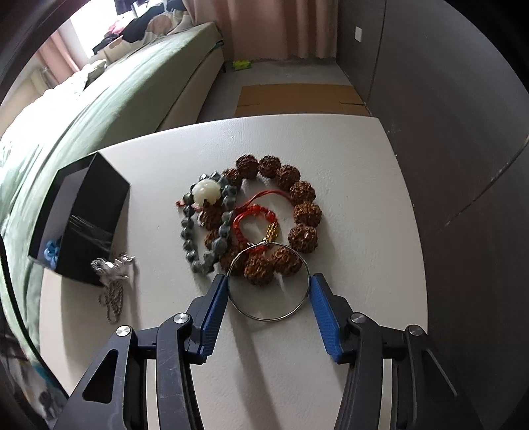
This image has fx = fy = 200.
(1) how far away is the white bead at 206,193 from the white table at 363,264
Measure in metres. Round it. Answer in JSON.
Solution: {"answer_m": 0.11}
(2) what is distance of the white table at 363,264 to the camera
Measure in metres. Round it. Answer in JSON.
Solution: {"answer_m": 0.12}
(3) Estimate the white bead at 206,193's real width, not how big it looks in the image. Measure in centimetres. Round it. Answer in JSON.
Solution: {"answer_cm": 2}
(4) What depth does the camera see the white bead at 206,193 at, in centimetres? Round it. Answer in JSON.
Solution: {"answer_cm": 12}
